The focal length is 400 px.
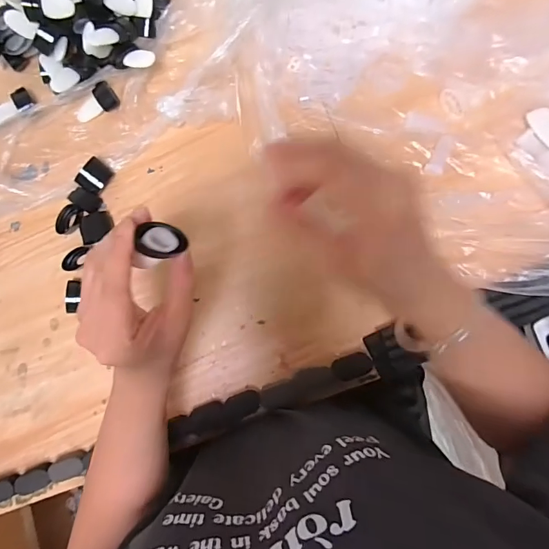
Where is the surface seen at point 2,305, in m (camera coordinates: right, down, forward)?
(-0.304, 0.033, 0.414)

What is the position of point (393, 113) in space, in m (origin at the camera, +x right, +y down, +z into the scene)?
(0.118, -0.169, 0.416)

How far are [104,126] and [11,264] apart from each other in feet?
0.615

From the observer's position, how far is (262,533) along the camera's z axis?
25.5cm

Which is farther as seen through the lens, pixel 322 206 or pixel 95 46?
pixel 95 46

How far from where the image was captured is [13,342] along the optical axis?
0.415 meters

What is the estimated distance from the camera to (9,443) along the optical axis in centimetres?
41.3

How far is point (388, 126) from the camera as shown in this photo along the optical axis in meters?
0.416

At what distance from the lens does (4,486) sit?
1.308 ft

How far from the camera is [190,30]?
39.7 cm

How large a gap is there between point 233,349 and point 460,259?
23.6 cm

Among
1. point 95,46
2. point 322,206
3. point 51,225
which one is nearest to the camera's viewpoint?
point 322,206

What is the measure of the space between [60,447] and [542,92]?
0.612m

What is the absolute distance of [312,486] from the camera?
266 millimetres

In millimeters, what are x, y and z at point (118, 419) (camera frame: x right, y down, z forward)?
(-126, 113, 317)

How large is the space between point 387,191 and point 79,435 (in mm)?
398

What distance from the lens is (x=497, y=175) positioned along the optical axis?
0.420 metres

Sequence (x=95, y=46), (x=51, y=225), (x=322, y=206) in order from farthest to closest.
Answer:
(x=51, y=225) > (x=95, y=46) > (x=322, y=206)

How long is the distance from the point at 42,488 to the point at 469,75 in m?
0.611

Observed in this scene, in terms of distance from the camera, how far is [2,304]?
1.357ft

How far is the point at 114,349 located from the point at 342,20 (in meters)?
0.394

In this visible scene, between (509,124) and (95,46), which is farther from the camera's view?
(509,124)
